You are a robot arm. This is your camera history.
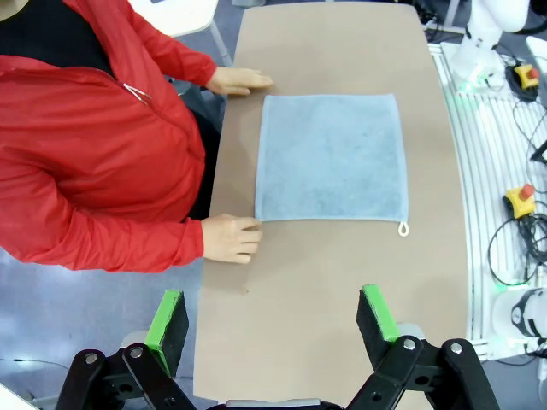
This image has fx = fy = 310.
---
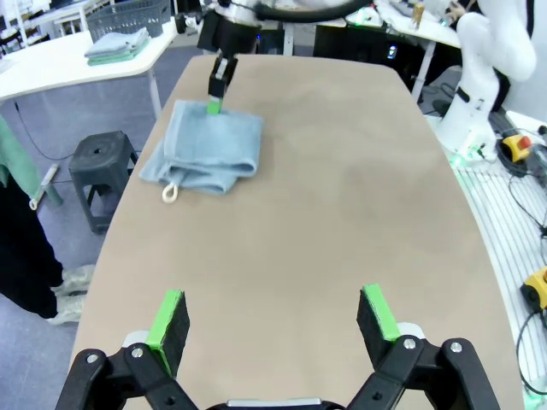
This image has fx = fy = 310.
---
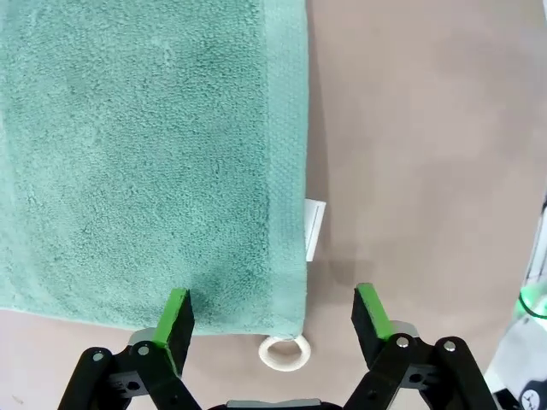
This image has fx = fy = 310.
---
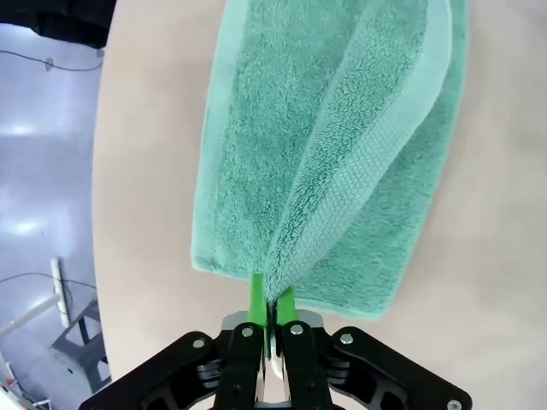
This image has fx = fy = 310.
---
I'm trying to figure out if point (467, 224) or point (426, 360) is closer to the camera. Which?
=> point (467, 224)
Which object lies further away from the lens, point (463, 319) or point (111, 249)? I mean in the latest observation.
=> point (111, 249)
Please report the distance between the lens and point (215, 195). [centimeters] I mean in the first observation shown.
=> 74.3 centimeters
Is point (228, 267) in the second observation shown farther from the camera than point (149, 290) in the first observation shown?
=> no
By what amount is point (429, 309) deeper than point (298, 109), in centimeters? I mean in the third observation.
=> 3.4 centimeters
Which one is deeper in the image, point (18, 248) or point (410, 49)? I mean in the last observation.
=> point (18, 248)
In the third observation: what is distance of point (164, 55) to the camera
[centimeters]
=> 12.0 centimeters
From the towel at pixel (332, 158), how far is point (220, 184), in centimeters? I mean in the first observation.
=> 27.5 centimeters
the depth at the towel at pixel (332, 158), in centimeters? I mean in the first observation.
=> 71.6 centimeters
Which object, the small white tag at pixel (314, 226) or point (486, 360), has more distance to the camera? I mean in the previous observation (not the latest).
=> point (486, 360)
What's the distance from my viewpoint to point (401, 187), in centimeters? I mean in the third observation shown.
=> 13.9 centimeters
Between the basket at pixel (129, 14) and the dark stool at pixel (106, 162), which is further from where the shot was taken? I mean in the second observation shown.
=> the dark stool
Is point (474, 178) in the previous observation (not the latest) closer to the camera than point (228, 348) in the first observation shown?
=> yes
